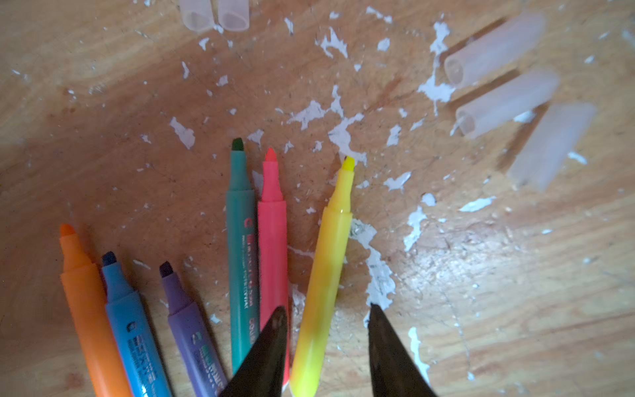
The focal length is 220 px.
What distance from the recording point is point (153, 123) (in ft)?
0.437

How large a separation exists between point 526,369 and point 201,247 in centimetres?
18.8

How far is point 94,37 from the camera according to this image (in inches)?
5.30

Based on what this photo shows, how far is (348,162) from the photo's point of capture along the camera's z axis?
11.5 centimetres

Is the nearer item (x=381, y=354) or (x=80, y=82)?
(x=381, y=354)

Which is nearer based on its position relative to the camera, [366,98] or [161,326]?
[366,98]

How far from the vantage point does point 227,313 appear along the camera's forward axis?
0.135 metres

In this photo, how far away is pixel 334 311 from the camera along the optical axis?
12.6 cm

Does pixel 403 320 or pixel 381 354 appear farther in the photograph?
pixel 403 320

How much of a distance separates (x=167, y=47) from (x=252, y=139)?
0.235ft

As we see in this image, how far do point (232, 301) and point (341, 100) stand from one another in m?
0.117

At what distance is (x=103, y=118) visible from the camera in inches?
5.39

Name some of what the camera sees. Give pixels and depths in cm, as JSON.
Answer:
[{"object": "orange pen", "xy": [86, 308], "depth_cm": 13.2}, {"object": "pen caps", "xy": [508, 102], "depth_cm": 10.2}, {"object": "pens", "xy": [240, 261], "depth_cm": 11.8}, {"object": "pink pen", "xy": [273, 240], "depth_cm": 11.6}, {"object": "yellow pen", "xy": [333, 247], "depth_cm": 11.2}]

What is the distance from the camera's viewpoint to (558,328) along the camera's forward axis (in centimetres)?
11.2

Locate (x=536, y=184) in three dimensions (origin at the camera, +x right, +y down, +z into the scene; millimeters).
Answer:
(99, -3, 104)

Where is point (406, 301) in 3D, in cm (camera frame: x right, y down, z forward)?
(4.5, 5.6, 12.1)

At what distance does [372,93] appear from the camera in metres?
0.117

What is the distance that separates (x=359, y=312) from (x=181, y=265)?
109 mm
